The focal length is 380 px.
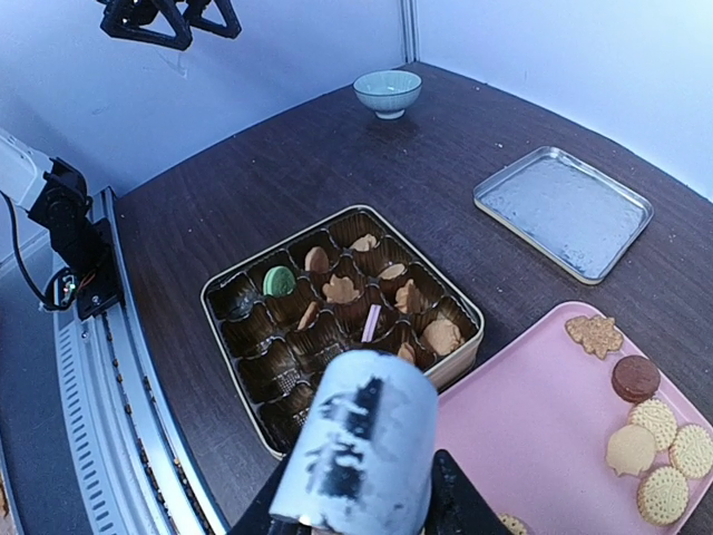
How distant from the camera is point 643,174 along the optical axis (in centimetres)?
44.3

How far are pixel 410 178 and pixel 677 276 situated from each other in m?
0.35

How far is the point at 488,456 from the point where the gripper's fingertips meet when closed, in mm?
202

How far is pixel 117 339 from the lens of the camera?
14.19 inches

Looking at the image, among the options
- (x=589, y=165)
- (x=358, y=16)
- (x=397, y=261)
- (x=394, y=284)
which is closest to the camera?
(x=394, y=284)

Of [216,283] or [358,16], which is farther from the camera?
[358,16]

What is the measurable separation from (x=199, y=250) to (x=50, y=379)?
0.25 m

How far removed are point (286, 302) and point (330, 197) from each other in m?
0.19

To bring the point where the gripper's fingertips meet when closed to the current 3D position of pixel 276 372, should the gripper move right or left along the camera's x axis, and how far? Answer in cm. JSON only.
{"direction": "left", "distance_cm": 6.9}

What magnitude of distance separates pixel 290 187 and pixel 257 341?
0.25 metres

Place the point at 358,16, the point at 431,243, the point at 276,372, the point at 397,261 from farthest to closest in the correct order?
the point at 358,16 → the point at 431,243 → the point at 397,261 → the point at 276,372

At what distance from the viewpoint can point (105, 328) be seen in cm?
37.6

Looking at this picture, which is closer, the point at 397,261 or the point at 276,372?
the point at 276,372

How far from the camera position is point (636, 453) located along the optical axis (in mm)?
208

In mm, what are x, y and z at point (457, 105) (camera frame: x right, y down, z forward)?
(166, -279, 607)

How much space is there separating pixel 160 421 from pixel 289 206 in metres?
0.29

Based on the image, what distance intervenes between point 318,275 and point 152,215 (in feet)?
1.11

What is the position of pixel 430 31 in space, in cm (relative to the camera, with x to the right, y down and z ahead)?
(15.2, -51.8, 72.3)

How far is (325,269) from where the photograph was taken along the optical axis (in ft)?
1.16

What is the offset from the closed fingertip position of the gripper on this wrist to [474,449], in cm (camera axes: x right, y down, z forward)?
(8.2, 8.4, 16.1)

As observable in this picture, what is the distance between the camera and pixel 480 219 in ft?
1.36

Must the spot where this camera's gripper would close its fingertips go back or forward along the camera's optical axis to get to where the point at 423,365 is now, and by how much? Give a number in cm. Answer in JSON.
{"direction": "forward", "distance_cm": 18.1}

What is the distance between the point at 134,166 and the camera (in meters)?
0.60

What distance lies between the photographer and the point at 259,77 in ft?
2.11

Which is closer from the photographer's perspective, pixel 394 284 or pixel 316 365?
pixel 316 365

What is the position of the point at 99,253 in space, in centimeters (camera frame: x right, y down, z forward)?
(-35.2, -1.5, 42.4)

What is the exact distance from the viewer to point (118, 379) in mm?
331
